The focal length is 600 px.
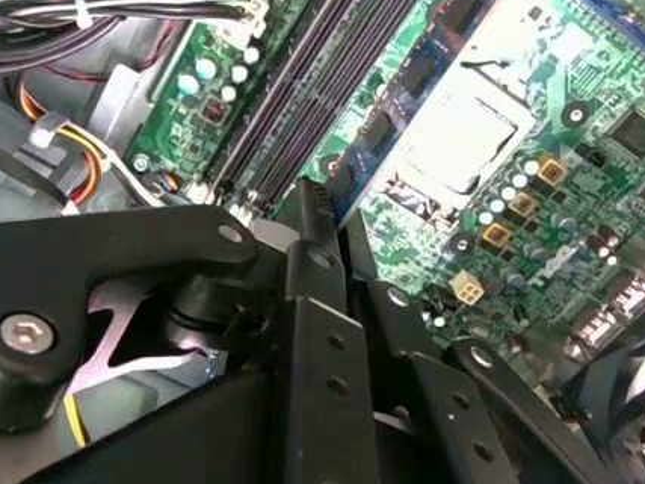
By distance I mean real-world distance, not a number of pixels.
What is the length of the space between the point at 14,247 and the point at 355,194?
9.4cm

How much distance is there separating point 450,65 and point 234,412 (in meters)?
0.103

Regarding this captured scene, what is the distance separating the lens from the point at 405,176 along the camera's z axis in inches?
10.65

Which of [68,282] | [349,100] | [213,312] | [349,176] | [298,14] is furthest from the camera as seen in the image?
[349,100]

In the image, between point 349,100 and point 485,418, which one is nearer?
point 485,418

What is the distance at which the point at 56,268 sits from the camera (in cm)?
8.3

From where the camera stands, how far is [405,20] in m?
0.242

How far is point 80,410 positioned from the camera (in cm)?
27.5

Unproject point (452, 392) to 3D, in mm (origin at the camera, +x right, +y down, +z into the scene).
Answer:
(21, 25, 100)

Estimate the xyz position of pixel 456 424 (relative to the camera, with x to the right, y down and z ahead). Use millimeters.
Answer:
(20, 28, 91)

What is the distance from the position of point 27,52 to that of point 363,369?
154mm

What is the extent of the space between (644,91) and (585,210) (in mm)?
57

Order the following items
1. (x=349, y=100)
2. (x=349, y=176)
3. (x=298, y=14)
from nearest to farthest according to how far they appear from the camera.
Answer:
(x=349, y=176)
(x=298, y=14)
(x=349, y=100)

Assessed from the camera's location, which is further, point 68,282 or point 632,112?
point 632,112

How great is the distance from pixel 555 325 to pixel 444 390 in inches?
9.77

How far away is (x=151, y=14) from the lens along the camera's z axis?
18.7 cm

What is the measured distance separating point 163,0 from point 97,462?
16.0 centimetres

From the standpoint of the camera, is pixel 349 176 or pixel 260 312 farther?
pixel 349 176

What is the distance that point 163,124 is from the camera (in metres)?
0.256

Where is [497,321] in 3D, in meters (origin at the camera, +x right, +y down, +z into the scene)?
(0.091, 0.042, 0.320)

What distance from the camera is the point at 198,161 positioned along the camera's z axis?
0.265 metres

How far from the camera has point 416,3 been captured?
0.783ft

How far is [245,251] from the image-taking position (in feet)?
0.388
